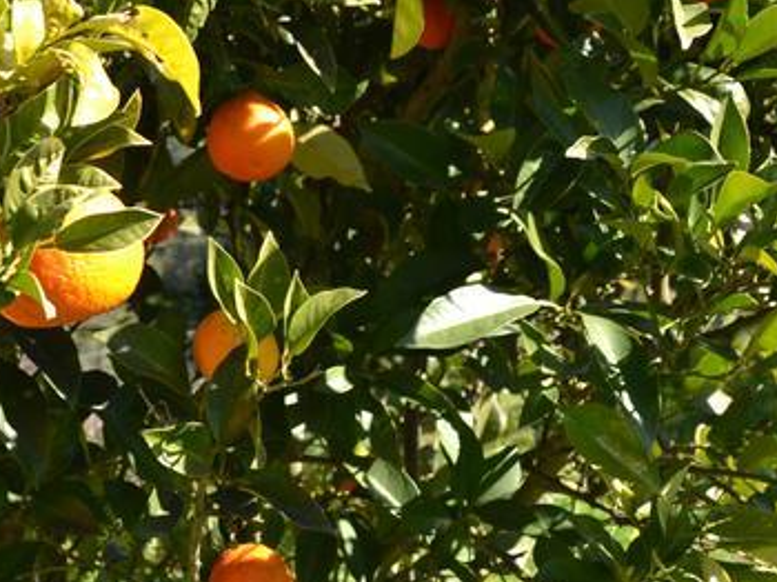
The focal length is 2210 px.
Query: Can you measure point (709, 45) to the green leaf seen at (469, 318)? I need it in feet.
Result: ~0.7ft
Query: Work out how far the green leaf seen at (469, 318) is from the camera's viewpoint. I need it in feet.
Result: ~4.2ft
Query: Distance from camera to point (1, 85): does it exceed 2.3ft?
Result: yes
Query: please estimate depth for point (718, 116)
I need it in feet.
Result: ~4.2ft
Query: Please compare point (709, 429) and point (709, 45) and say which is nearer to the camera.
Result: point (709, 45)
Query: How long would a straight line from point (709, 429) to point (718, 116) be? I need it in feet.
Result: ~1.1ft
